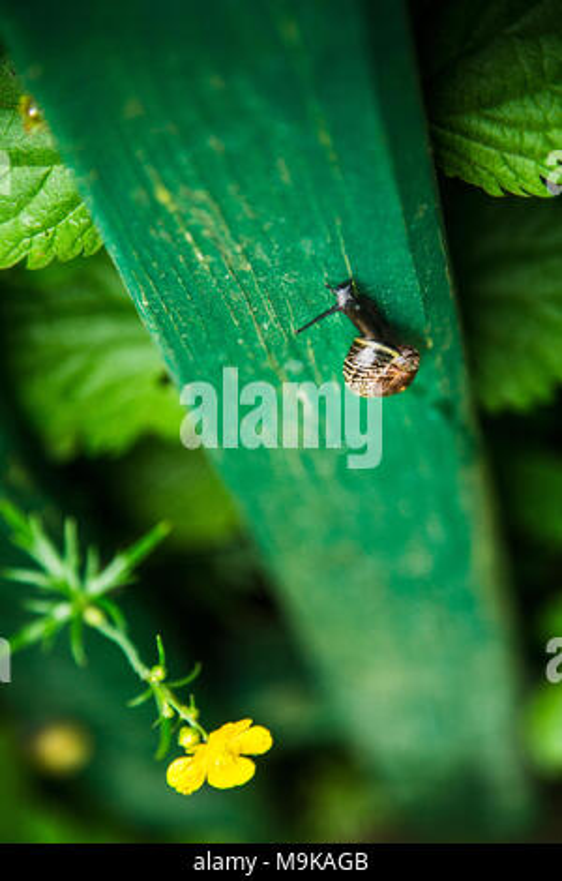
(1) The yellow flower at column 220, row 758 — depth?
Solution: 17.6 centimeters
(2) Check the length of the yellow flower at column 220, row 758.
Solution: 2.0 centimeters
